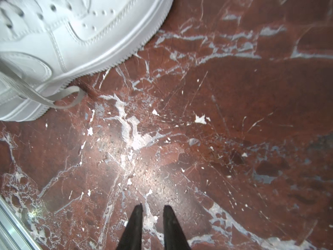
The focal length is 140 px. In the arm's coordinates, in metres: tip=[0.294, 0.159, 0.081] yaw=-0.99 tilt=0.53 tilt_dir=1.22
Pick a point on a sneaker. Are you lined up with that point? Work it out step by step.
Sneaker: at (40, 44)
Spot straight below the gripper: (171, 173)
Offset right in the picture ≈ -0.098 m
Offset up in the picture ≈ 0.117 m
Picture right, in the arm's axes = (cos(yaw), sin(yaw)) = (cos(-0.99), sin(-0.99)) = (0.549, -0.836)
Picture up, in the arm's axes = (-sin(yaw), cos(yaw)) = (0.836, 0.549)
Move = offset right × picture right + offset up × picture up = -0.098 × (0.549, -0.836) + 0.117 × (0.836, 0.549) = (0.044, 0.146) m
New position = tip + move = (0.294, 0.159) + (0.044, 0.146) = (0.338, 0.305) m
Length of the move = √(0.044² + 0.146²) = 0.152 m
Lined up (within 0.02 m)? 0.152 ≥ 0.02, so no
